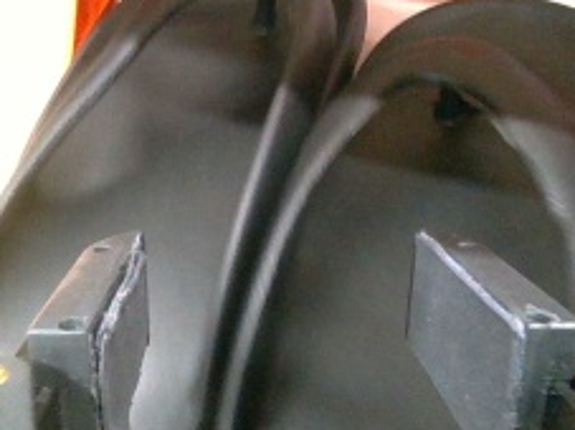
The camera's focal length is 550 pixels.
Does the point at x=44, y=72 appear deeper in the image than the point at x=77, y=357?
Answer: Yes.
What's the depth of the point at x=505, y=378 in this frame?
Answer: Roughly 7.7 centimetres.
At what distance from the camera does the point at x=100, y=292 appear?
Answer: Roughly 7.8 centimetres.
Does the point at x=490, y=261 sit beyond the 5 centimetres mark from the camera?
Answer: Yes.
How much distance separates the camera from the point at x=31, y=370?
Answer: Roughly 6.7 centimetres.
i need the depth for the point at x=36, y=92
Answer: Roughly 29.5 centimetres.
